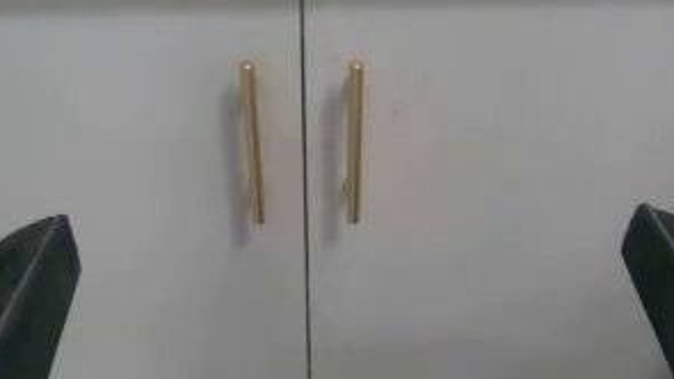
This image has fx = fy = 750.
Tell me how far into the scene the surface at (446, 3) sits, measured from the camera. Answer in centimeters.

That's 57.0 cm.

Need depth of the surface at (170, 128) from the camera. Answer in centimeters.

Around 61.7 cm.

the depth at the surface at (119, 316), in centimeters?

About 73.1 cm from the camera.

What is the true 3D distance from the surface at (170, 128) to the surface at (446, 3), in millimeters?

It's about 238 mm.

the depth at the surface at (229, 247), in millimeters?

It's roughly 690 mm from the lens.

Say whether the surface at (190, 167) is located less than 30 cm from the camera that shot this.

no

